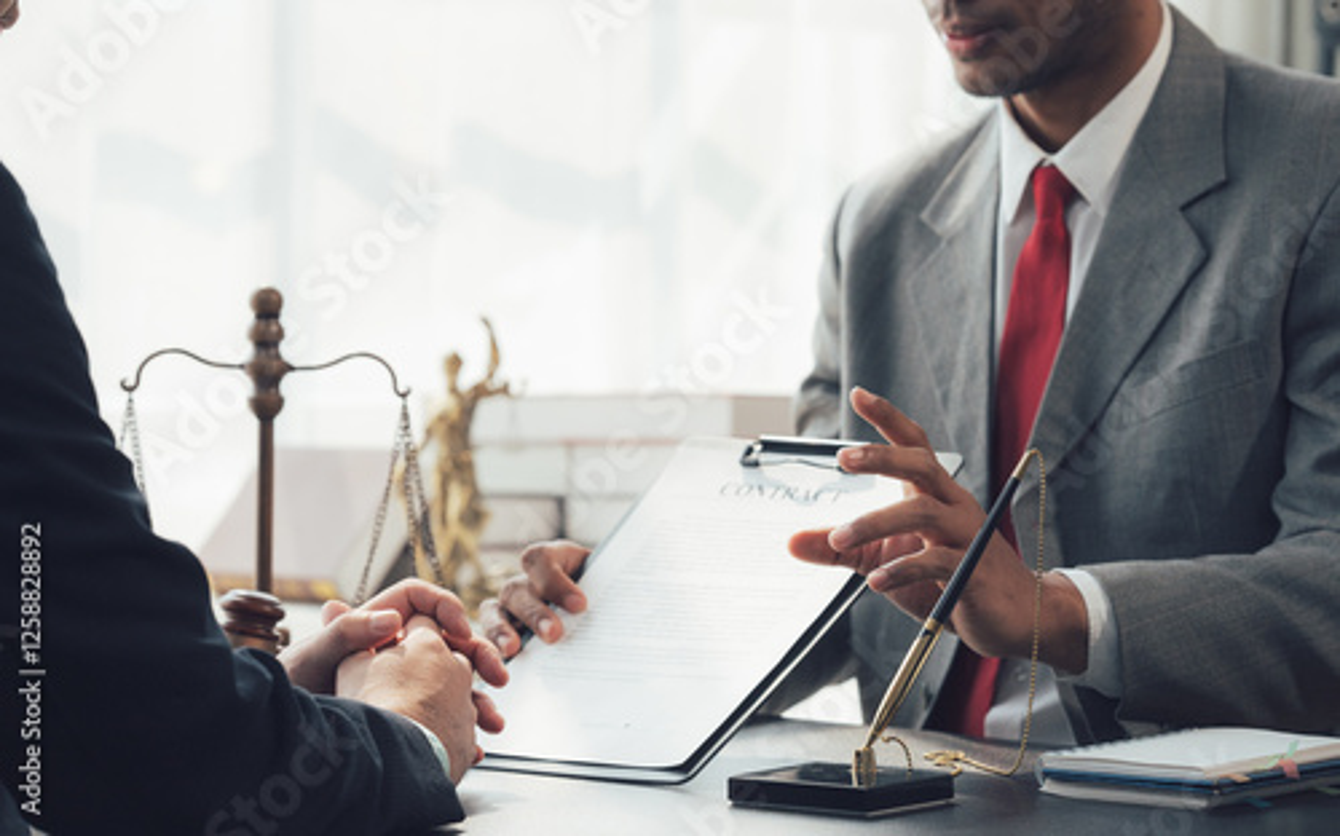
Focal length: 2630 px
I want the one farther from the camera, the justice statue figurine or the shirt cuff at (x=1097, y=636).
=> the justice statue figurine
